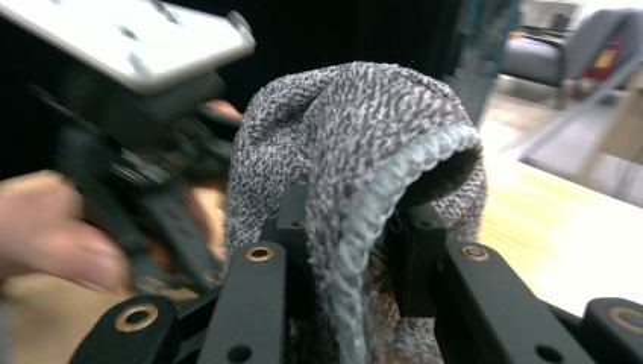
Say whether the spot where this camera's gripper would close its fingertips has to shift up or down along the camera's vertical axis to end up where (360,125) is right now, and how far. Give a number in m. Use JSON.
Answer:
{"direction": "up", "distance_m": 0.019}

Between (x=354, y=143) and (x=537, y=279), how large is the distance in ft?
1.04

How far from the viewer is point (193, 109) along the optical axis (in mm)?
127

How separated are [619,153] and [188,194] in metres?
1.66

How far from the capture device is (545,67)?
2.67m

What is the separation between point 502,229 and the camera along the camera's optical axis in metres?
0.36

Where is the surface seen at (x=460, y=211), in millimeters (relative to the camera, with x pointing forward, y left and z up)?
(98, -42, -9)

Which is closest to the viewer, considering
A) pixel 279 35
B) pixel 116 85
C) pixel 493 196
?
pixel 116 85

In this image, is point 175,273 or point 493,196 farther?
point 493,196

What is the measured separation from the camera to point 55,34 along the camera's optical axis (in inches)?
3.76

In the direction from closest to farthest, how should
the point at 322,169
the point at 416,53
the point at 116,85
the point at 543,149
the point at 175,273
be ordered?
the point at 322,169, the point at 116,85, the point at 175,273, the point at 416,53, the point at 543,149

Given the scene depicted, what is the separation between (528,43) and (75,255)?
11.202ft

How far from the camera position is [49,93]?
11.6 cm

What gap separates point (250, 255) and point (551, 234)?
398 mm

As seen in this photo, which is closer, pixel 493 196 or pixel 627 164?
pixel 493 196

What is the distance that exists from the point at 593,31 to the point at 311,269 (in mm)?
3589

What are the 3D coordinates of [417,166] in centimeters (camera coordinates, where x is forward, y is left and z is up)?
(6.4, -1.9, 0.3)

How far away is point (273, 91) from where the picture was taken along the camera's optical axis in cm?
9.6

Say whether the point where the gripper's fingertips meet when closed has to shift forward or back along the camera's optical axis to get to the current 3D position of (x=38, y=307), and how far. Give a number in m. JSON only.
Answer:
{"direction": "forward", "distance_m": 0.139}

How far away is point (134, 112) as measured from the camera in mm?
113

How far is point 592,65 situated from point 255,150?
142.79 inches

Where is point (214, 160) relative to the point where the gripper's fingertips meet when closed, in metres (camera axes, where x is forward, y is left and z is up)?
(0.053, 0.062, 0.017)

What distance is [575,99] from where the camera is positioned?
2.99 metres

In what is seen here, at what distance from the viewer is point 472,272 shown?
0.216 feet

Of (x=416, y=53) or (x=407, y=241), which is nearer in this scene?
(x=407, y=241)

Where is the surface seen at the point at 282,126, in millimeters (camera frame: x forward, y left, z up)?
(96, 11, 16)

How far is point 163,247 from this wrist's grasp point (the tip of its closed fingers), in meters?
0.08
